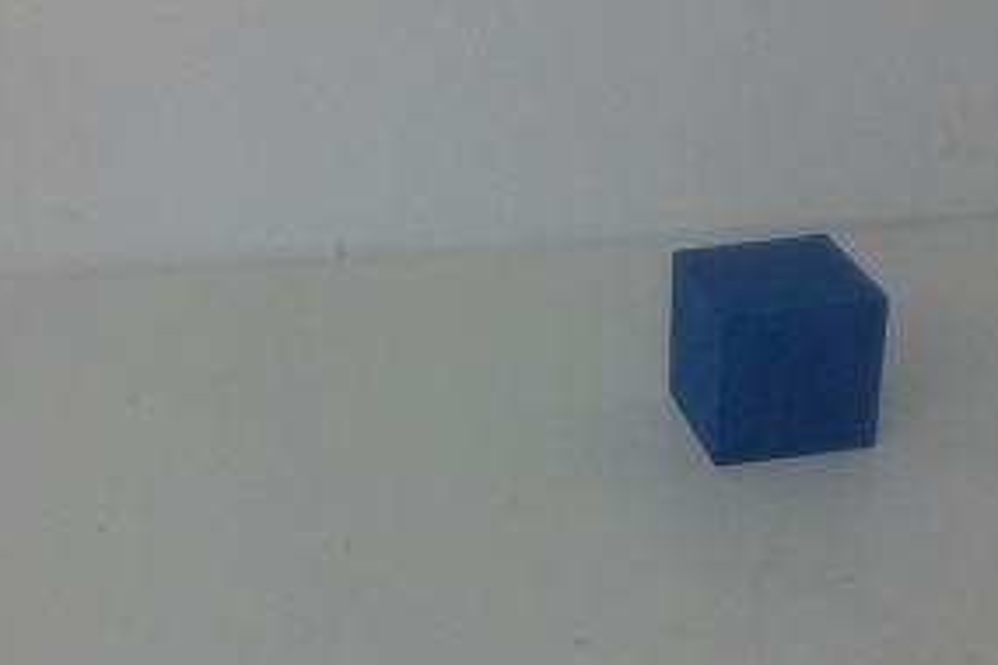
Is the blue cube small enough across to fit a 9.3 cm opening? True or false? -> True.
